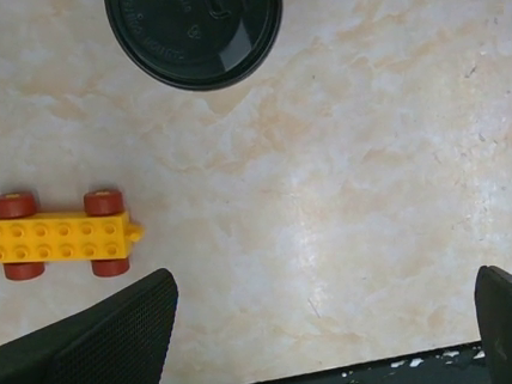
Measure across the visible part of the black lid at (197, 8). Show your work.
True span ≈ 8.6 cm
Edges: (107, 8), (281, 8)
Apparent span = 281 - 107 = 174 px
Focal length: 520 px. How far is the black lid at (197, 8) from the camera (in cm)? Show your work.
Distance = focal length × true span / apparent span = 520 × 8.6 / 174 = 25.7 cm
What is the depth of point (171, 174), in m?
0.394
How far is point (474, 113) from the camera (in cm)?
40.3
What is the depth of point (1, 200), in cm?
36.4
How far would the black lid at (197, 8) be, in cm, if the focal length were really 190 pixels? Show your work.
Distance = focal length × true span / apparent span = 190 × 8.6 / 174 = 9.4 cm
